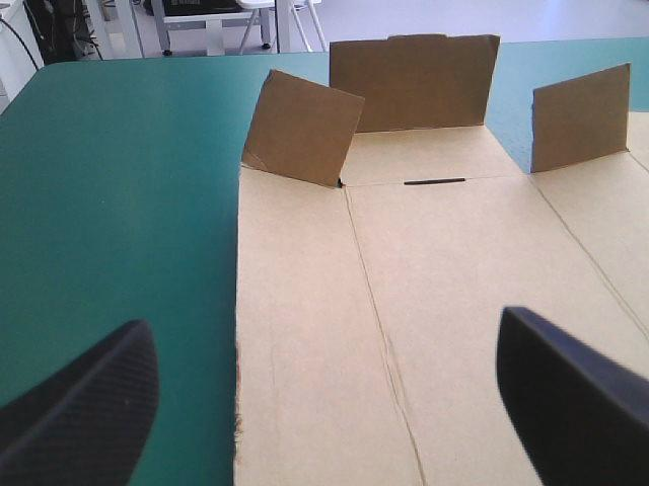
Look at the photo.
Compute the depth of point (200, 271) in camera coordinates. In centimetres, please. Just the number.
39.1
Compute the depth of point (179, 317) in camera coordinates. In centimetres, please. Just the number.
35.7
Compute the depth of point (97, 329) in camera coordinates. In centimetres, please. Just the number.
34.9
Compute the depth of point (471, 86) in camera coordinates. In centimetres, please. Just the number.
53.7
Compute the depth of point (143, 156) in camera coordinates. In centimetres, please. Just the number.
52.3
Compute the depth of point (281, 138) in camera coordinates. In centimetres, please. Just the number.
45.0
